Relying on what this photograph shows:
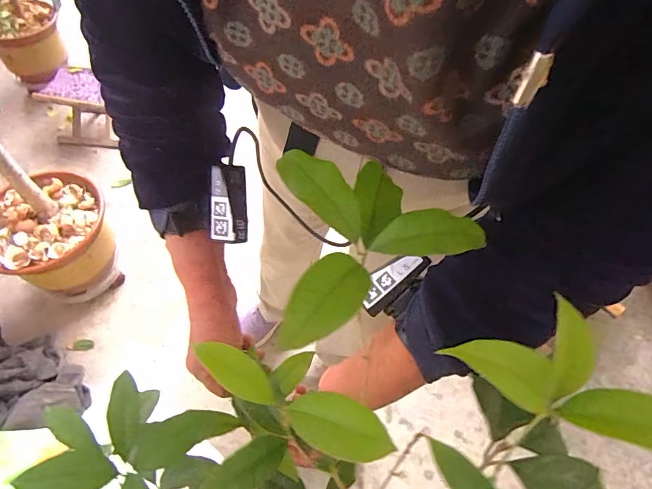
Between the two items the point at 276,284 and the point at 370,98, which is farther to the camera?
the point at 276,284

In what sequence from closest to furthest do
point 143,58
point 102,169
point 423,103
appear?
point 423,103 → point 143,58 → point 102,169

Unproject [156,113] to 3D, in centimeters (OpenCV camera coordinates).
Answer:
(-14.2, -11.0, 31.6)

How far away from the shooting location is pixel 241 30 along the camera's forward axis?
213 mm

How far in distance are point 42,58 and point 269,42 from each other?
187.6 centimetres

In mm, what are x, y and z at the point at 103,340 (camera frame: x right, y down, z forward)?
(-627, 270, 1051)

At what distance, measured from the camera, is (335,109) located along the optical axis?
226mm

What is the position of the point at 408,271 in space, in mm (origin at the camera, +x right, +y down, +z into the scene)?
(68, 23, 330)

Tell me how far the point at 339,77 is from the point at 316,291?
113 millimetres

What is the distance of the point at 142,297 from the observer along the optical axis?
3.809 feet

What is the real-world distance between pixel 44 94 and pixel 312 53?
5.071 ft

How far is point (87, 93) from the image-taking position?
1.37m

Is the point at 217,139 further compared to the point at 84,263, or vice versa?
the point at 84,263

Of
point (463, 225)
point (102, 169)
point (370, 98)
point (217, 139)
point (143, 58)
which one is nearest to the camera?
point (370, 98)

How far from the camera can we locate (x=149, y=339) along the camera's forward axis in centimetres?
115.0

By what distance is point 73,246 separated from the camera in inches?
34.86

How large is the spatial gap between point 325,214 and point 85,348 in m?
1.07

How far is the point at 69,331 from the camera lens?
41.11 inches

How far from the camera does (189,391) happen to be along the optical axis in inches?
45.84

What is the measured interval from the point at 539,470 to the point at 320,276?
164mm

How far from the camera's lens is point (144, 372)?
43.83 inches

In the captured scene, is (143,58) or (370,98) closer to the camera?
(370,98)

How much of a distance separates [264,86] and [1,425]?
1.00 meters
